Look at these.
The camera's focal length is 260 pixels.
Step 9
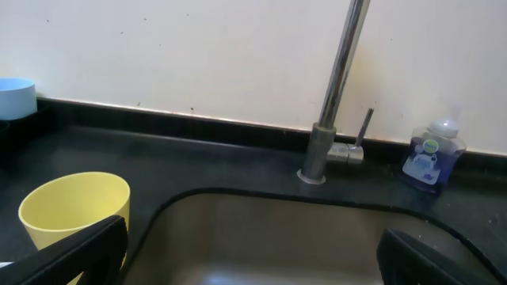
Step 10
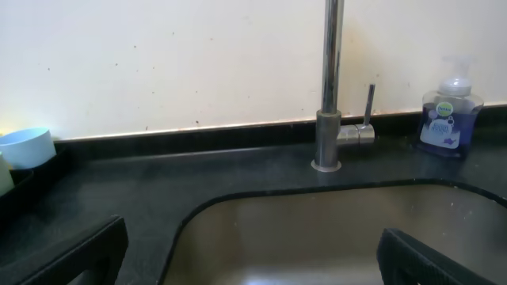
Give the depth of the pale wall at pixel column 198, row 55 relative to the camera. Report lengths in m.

0.448

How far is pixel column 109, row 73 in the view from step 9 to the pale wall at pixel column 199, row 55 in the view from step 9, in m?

0.168

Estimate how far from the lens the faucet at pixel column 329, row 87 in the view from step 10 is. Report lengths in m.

0.375

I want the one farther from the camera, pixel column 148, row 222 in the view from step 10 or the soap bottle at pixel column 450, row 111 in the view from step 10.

soap bottle at pixel column 450, row 111 in the view from step 10

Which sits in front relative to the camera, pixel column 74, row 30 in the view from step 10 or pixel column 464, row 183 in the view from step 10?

pixel column 464, row 183 in the view from step 10

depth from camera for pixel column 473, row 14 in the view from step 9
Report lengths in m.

0.433

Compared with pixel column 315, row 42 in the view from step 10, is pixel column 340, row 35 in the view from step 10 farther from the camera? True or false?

False

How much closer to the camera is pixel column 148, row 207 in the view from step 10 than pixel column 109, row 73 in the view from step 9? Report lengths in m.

0.083

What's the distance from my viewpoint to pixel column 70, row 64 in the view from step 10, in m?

0.451

